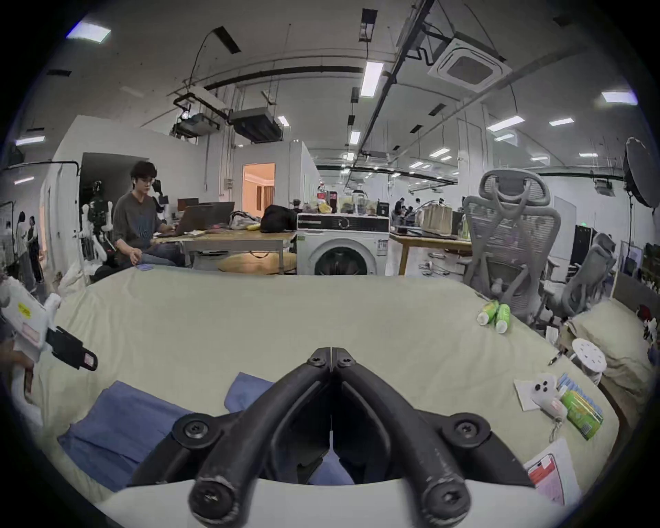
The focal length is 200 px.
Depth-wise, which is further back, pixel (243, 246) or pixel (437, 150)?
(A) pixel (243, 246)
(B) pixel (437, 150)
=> B
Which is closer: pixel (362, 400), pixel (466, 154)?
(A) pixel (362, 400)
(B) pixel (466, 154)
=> A
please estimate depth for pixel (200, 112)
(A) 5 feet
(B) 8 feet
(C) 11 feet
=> C
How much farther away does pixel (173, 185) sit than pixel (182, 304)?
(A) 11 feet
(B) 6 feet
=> A
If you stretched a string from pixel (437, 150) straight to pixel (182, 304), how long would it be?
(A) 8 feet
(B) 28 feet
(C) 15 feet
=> B
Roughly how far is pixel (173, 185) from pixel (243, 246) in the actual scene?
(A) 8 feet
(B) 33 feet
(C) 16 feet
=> C
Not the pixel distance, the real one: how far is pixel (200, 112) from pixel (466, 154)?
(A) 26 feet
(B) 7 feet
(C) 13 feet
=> A
